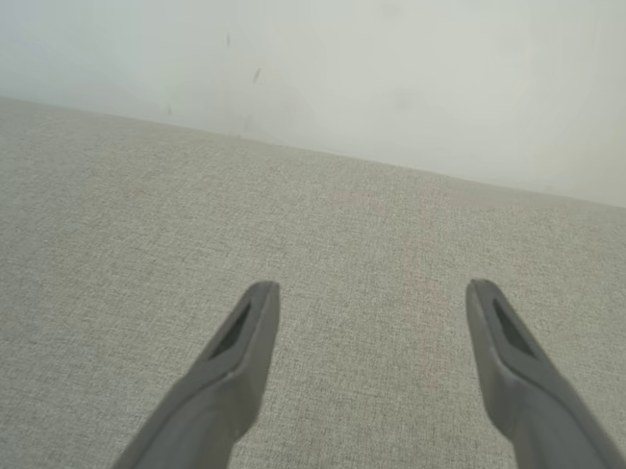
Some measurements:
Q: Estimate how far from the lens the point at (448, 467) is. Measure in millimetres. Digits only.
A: 206
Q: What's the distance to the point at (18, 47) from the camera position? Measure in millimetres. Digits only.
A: 626
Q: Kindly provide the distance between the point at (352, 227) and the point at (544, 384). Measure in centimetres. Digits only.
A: 26.6
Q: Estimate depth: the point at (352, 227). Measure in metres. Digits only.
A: 0.336
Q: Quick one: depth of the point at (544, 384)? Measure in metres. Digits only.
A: 0.071
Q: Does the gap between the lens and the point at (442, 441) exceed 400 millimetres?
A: No
